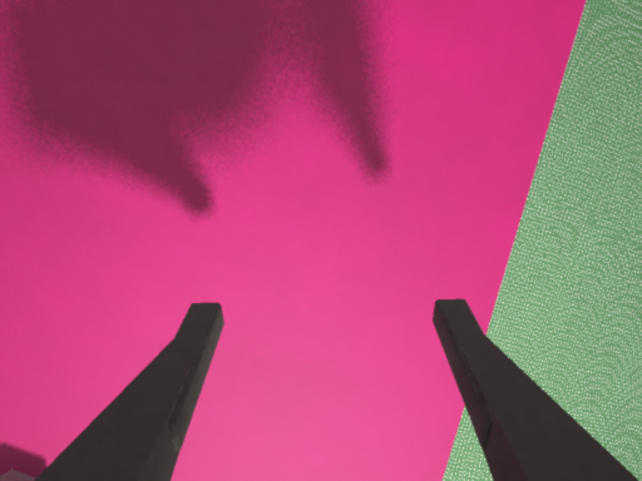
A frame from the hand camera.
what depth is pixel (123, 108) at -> 0.143 m
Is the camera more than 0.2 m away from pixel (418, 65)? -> No
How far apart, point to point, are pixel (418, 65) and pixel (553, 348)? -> 1.221 m
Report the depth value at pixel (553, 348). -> 1.145 m
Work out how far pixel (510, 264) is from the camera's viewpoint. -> 1.089 m
